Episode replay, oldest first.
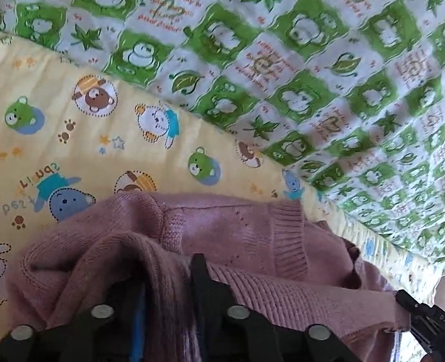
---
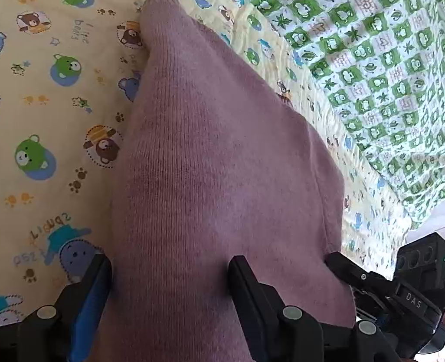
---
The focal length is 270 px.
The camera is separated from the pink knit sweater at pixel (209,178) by 125 millimeters.
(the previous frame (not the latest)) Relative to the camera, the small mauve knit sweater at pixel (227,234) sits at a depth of 175 millimeters.
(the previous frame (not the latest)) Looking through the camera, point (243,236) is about 184 millimeters away.
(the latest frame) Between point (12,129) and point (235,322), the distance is 151 millimeters.
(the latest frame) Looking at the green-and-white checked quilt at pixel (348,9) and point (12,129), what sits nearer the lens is point (12,129).
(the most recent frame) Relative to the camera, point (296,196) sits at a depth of 195 millimeters.
